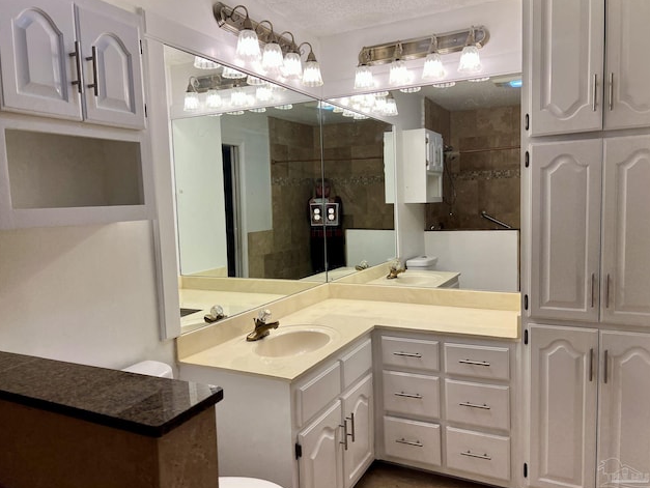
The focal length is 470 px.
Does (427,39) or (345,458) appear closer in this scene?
(345,458)

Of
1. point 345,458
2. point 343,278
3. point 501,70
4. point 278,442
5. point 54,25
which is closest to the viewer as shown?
point 54,25

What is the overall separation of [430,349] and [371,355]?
31cm

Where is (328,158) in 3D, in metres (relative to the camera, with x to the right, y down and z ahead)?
(0.02, -0.58, 3.13)

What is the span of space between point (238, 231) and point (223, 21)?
1.04 metres

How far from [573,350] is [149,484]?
6.29 feet

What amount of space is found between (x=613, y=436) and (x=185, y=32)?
2530 mm

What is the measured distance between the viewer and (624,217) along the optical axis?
1916 millimetres

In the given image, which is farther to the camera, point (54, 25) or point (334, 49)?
point (334, 49)

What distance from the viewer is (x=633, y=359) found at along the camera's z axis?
1.96 metres

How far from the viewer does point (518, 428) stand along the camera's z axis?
2219 mm

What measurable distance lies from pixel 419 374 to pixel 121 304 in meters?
1.46

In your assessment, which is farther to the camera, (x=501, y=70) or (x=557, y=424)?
(x=501, y=70)

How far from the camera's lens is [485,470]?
229 cm

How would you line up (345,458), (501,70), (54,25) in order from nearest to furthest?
(54,25) < (345,458) < (501,70)

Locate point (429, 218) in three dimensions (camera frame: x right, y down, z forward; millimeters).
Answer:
(661, -163, 2946)

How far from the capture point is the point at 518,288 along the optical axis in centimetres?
266

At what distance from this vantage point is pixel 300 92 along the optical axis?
2.87m

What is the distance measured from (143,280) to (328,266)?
5.07ft

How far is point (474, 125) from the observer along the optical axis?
2.75 m

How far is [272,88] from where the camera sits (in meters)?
2.65

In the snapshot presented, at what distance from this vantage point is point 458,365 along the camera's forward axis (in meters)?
2.29

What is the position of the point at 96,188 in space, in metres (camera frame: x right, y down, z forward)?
(-0.78, -0.19, 1.60)
